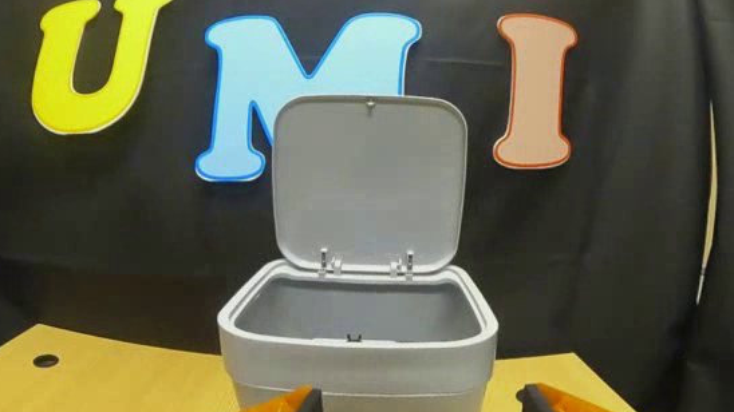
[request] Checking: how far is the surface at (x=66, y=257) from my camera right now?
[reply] ~0.638 m
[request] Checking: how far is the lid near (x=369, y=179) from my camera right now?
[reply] ~0.406 m
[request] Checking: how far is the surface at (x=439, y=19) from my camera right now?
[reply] ~0.608 m
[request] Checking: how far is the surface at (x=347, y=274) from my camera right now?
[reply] ~0.425 m
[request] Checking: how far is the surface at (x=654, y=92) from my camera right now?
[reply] ~0.614 m
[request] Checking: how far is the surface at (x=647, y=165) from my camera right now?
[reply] ~0.639 m
